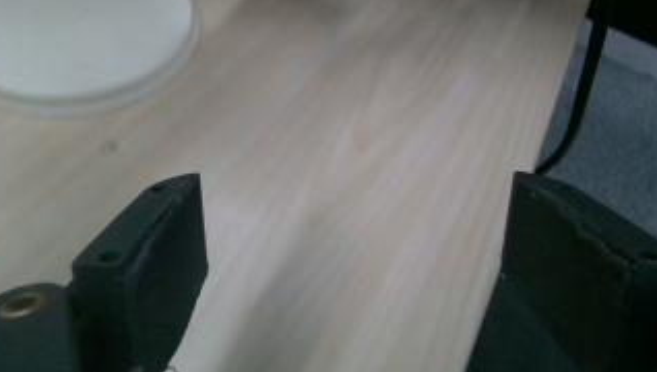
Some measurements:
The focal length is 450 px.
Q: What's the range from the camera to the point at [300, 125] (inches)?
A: approx. 7.6 in
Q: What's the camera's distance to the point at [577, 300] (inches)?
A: approx. 3.1 in
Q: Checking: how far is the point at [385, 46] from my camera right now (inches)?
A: approx. 9.1 in
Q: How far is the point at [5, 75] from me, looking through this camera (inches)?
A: approx. 6.6 in
